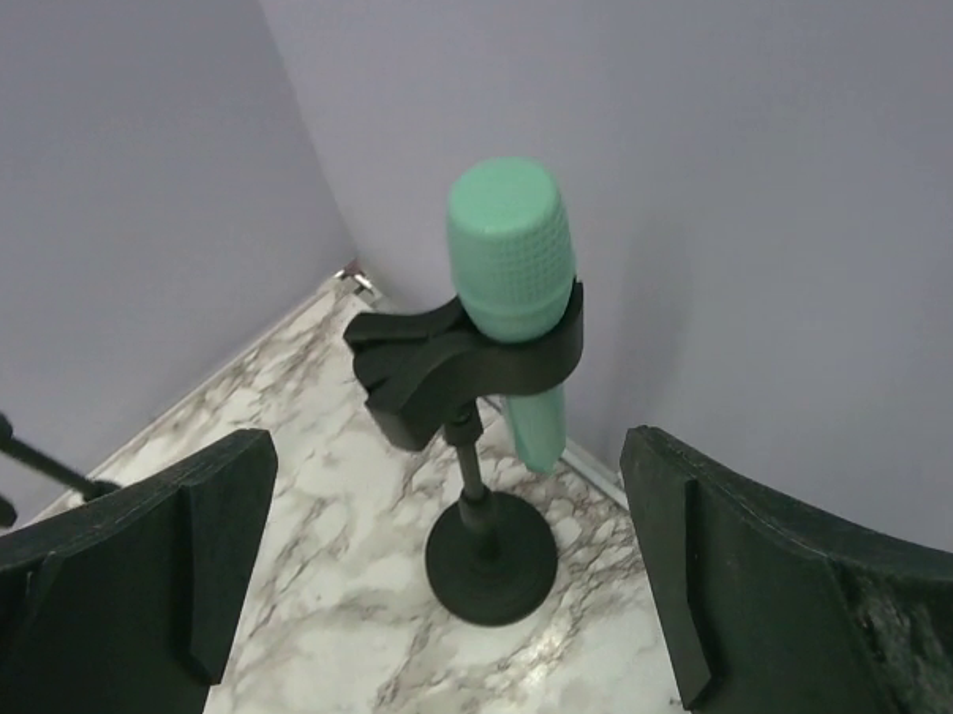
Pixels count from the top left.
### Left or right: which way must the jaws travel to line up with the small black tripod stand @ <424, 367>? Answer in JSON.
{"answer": "left"}

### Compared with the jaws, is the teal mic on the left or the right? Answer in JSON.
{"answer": "right"}

